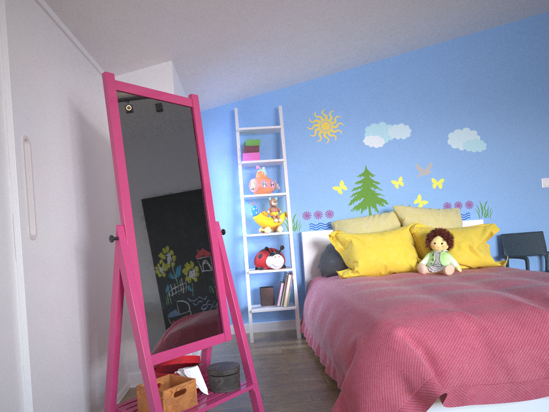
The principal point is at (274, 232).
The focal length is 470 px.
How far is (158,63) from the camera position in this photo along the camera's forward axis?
271 centimetres

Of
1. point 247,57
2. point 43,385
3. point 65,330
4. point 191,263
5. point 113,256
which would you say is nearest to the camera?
point 43,385

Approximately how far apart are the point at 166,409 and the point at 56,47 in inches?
58.7

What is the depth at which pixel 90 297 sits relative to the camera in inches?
84.1

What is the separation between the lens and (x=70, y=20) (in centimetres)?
199

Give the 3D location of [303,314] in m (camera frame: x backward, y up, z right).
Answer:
(-3.63, -0.63, 0.22)

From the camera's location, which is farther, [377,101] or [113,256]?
[377,101]

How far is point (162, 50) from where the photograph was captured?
2554mm

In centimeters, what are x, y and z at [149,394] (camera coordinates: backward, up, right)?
(-170, -58, -45)

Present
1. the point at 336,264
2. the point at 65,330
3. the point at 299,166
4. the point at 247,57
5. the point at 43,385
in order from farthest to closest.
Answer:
the point at 299,166, the point at 336,264, the point at 247,57, the point at 65,330, the point at 43,385

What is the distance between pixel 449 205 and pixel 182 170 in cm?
276

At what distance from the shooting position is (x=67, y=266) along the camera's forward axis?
188cm

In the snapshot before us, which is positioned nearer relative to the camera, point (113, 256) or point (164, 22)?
point (164, 22)

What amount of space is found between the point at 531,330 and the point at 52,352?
1828 mm

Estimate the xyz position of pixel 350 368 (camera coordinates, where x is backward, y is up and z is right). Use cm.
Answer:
(-194, -56, 31)

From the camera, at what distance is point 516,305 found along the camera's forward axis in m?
2.04

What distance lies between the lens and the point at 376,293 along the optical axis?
2504mm

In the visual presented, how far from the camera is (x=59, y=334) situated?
1.76m

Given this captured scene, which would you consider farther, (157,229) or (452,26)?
(452,26)

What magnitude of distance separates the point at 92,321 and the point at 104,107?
117 cm

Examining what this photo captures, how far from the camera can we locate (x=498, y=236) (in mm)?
4100

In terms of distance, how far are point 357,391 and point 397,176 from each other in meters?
2.56

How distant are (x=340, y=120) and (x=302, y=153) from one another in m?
0.43
